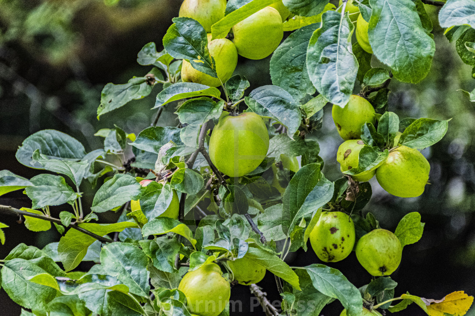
**Question:** Please compute the straight-line distance between the unripe apple @ (238, 143) and the cluster of apples @ (396, 165). In cm, please. Digits only.
**Answer:** 17.9

**Question:** How much distance separates the camera from the unripe apple @ (238, 143)? In cm, please. Digits only.
**Answer:** 47.8

**Question:** From the camera's viewpoint, is the cluster of apples @ (396, 165) closer in than the green leaf @ (332, 58)? Reply YES or NO.
**Answer:** NO

**Question:** Tell me: the spot at (149, 140) or the spot at (382, 4), which is nearer the camera?
**Answer:** spot at (382, 4)

**Question:** i need the depth for the spot at (372, 157)
In cm, please. Digits only.
**Answer:** 50.5

**Question:** How far is the spot at (88, 233) from where the picture was taken? In cm, please. Digits only.
**Answer:** 55.1

